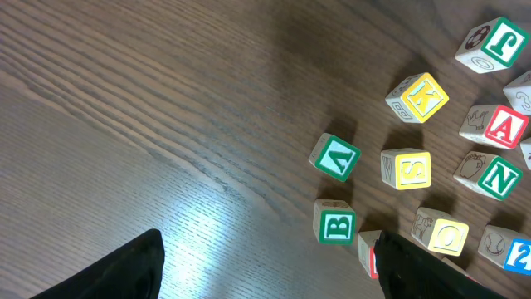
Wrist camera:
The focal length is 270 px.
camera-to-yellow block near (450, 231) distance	23.1 centimetres
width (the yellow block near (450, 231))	3.0 centimetres
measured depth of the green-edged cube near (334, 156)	22.3 centimetres
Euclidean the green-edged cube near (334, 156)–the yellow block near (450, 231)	12.2 centimetres
